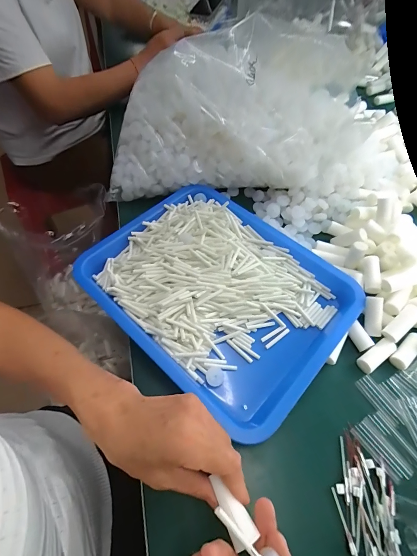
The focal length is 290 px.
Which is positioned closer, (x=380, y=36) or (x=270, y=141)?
(x=270, y=141)

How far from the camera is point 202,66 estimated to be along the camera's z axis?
0.461m

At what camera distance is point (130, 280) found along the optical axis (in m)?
0.398

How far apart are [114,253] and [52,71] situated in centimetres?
44.1

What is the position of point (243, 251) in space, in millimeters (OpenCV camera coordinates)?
(51, -39, 429)

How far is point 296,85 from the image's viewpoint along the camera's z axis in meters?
0.485

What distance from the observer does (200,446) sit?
0.695ft

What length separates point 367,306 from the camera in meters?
0.379

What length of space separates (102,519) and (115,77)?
797 millimetres

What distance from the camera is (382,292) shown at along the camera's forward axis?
38.6 centimetres

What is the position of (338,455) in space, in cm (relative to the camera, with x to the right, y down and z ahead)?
(13.8, 18.8, 31.2)

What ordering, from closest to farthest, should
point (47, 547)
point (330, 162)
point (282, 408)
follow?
point (47, 547) < point (282, 408) < point (330, 162)

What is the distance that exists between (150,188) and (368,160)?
378mm

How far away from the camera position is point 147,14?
2.638 ft

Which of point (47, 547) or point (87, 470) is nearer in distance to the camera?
point (47, 547)

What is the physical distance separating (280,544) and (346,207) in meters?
0.450

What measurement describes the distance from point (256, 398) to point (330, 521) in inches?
4.96

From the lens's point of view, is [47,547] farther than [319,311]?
No

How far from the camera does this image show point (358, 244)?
41.0 cm

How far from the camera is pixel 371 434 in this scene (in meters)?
0.318

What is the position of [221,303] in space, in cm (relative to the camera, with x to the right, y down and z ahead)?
(1.6, 3.3, 38.6)

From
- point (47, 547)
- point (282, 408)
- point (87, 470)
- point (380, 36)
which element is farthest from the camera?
point (380, 36)

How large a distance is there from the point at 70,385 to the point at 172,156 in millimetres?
357
